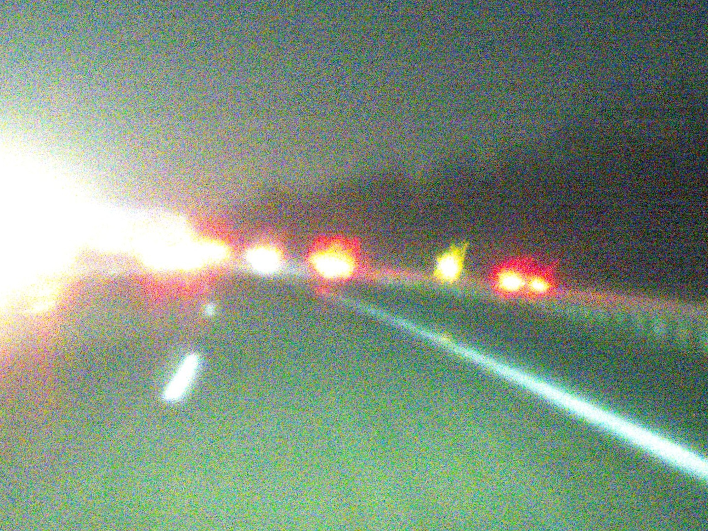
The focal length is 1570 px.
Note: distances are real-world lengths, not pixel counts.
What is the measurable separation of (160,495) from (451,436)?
394cm

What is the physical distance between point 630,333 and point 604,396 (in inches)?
446

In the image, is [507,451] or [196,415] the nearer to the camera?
[507,451]

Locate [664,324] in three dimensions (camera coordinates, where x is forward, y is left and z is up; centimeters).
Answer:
(2628, -516, -97)

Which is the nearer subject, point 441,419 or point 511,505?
point 511,505

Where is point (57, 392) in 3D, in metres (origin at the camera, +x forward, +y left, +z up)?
(15.43, 2.92, -1.25)

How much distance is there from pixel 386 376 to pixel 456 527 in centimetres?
932

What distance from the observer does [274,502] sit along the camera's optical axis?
366 inches

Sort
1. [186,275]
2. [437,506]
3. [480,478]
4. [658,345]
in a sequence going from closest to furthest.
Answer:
[437,506] → [480,478] → [658,345] → [186,275]

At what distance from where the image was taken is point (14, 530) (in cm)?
832

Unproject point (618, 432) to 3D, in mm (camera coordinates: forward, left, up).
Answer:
(12915, -2161, -1351)

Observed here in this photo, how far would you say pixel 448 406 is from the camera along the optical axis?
14.7m

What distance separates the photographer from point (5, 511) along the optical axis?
8852mm

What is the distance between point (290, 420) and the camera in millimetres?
13495

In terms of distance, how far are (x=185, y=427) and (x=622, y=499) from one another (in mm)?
4584

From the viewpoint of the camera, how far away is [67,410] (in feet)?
47.3

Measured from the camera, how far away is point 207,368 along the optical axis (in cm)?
1956

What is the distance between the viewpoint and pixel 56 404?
47.7ft

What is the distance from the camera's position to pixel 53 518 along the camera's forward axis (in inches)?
339

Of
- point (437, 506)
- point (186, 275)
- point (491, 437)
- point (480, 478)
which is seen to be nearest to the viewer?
point (437, 506)

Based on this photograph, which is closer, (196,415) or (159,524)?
(159,524)

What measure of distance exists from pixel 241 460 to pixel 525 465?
6.57ft

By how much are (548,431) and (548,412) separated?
60.8 inches
